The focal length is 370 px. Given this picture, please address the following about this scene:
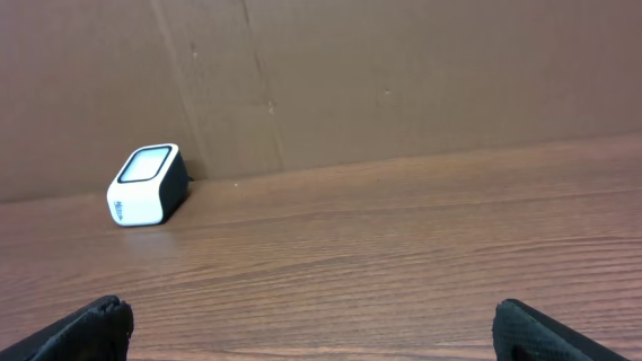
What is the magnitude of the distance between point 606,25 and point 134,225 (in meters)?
0.736

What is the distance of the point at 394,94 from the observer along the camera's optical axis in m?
0.579

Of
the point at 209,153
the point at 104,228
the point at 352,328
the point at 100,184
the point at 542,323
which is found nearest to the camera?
the point at 542,323

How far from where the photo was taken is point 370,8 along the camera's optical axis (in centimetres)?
52.9

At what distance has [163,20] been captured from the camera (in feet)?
1.877

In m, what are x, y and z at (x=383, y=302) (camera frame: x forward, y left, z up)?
(0.337, -0.057, -0.113)

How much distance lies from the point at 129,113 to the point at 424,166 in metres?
0.523

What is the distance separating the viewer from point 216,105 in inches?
24.60

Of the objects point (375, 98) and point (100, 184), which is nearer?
point (375, 98)

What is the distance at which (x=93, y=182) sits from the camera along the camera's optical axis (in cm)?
73.4

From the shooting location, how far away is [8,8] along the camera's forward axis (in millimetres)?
600

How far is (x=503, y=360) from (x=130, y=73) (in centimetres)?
68.5

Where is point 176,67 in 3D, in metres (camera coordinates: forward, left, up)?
(0.603, 0.239, 0.188)

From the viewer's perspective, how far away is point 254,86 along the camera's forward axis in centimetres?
60.1

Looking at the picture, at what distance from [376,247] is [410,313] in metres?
0.103

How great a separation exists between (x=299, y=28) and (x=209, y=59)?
15.6 cm

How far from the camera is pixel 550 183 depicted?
0.471m

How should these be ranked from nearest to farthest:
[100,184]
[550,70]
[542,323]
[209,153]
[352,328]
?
[542,323] < [352,328] < [550,70] < [209,153] < [100,184]

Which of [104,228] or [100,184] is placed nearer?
[104,228]

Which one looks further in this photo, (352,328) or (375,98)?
(375,98)

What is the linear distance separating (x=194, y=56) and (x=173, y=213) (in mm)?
256

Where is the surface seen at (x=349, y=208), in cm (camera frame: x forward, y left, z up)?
(50.3, -3.9, -3.8)

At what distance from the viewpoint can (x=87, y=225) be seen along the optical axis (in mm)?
600
